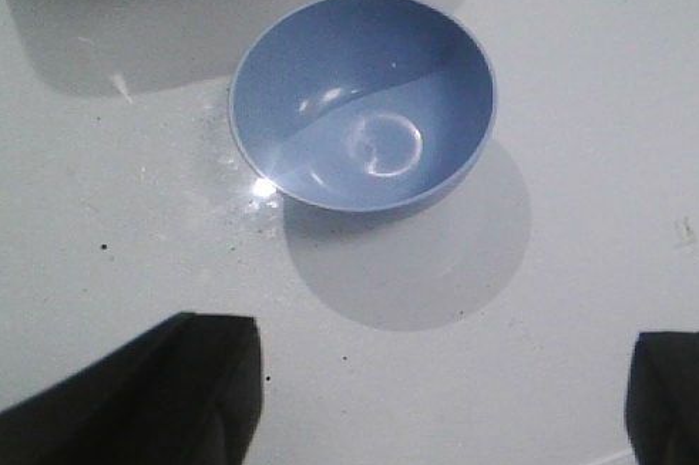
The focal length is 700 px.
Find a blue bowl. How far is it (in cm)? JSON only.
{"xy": [363, 95], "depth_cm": 41.3}
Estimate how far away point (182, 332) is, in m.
0.102
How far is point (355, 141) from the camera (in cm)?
40.5
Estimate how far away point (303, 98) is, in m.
0.400
